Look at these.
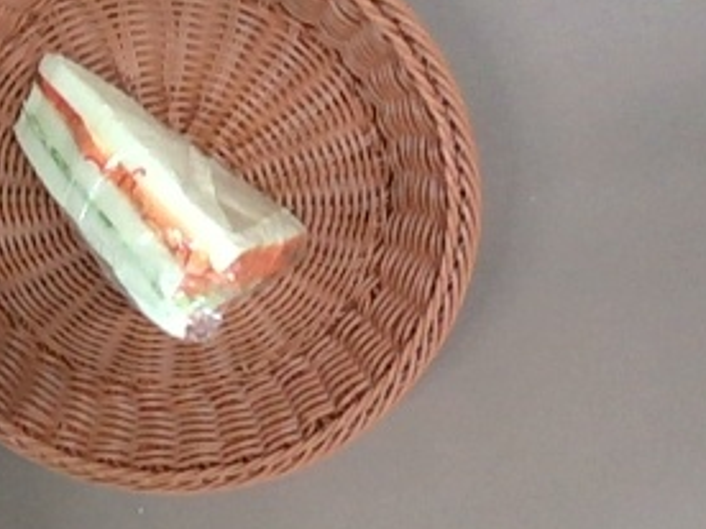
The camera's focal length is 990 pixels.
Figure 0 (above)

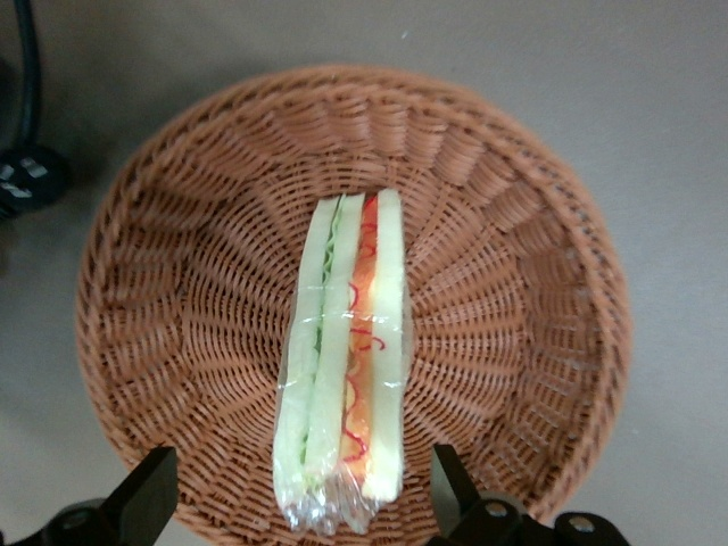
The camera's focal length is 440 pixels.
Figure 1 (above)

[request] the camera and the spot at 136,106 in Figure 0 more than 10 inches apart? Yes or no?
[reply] yes
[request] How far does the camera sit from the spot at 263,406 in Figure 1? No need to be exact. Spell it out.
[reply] eleven inches
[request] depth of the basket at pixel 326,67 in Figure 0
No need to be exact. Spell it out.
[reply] nineteen inches
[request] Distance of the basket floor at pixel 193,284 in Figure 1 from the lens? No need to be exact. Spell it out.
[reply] ten inches
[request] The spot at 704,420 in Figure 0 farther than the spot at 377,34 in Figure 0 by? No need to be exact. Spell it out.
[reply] five inches
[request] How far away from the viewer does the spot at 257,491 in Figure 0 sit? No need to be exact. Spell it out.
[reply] twenty-two inches
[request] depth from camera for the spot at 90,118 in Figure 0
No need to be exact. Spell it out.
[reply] eighteen inches
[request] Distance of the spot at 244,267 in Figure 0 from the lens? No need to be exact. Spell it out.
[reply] seventeen inches
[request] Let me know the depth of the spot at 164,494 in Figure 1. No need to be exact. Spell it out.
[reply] five inches
